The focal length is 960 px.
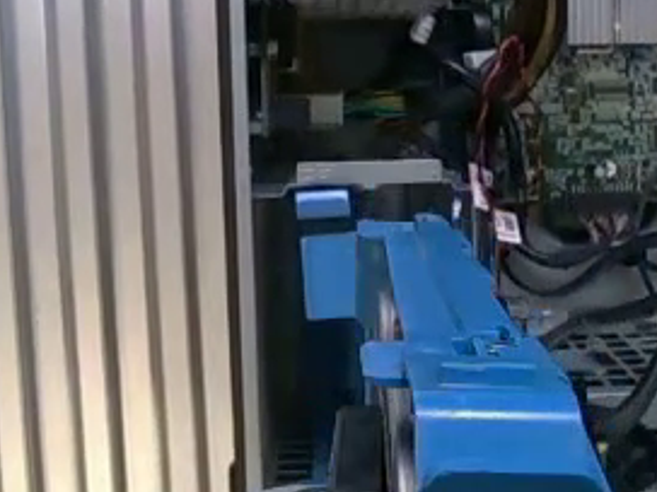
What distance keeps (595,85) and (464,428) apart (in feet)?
1.152

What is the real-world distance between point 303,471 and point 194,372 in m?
0.176

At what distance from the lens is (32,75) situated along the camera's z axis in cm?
46.2

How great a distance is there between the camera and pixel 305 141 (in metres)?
0.327

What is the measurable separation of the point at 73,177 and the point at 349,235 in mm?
215

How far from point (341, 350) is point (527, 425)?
20.4cm

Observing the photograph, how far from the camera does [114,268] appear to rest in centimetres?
47.8

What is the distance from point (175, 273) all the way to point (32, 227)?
2.85 inches

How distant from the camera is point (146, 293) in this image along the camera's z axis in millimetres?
480

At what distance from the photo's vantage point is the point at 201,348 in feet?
1.595

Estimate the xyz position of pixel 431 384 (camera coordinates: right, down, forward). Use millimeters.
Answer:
(13, 17, 118)

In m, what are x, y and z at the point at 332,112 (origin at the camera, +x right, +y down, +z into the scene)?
(0.002, -0.050, 0.352)

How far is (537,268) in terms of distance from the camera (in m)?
0.451

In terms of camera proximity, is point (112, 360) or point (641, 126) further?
point (112, 360)

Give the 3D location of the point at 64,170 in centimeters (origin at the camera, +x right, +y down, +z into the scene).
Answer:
(-12.8, -3.8, 47.1)

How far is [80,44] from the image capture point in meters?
0.460

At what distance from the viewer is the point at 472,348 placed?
0.131m

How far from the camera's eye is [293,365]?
31.3cm

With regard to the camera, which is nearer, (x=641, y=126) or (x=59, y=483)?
(x=641, y=126)
